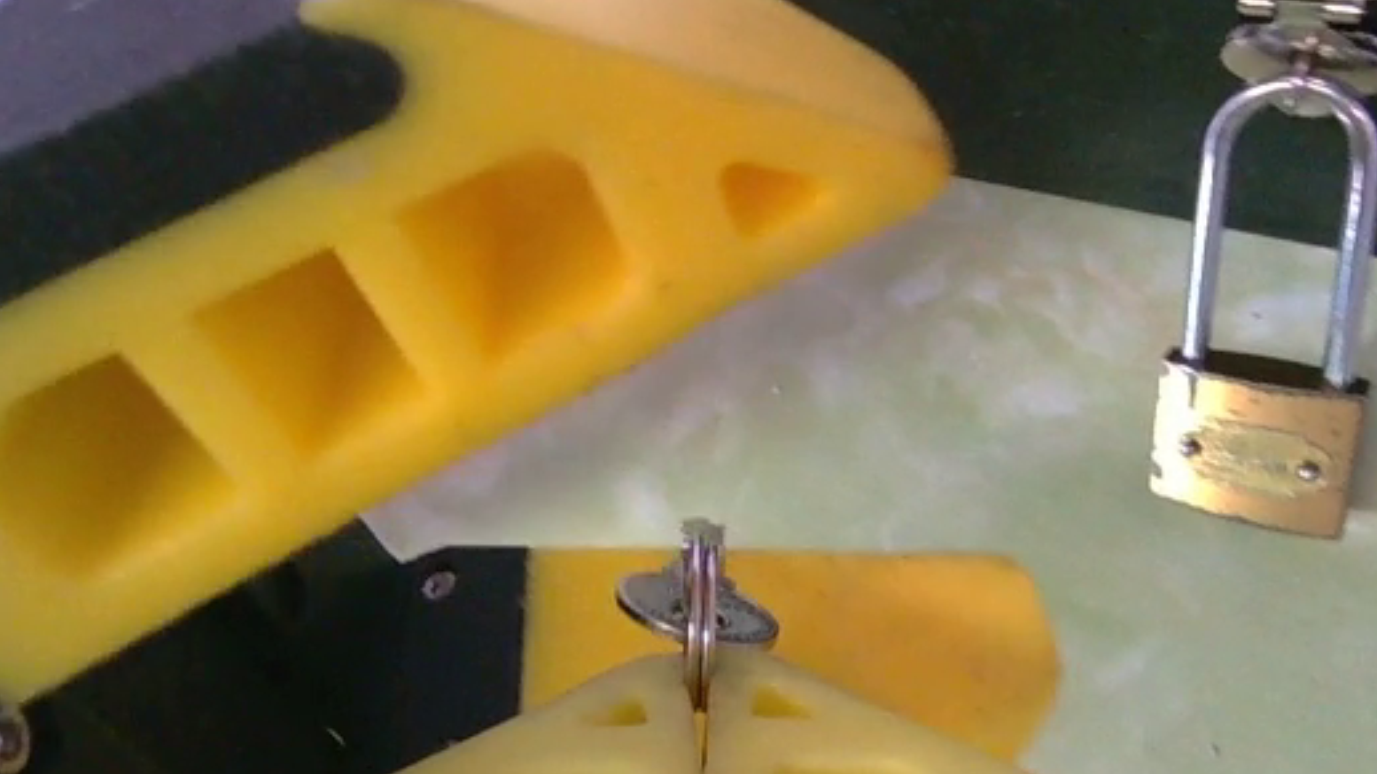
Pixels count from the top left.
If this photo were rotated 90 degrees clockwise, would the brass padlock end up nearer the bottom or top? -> Bottom
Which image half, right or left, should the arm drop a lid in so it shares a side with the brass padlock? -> Right
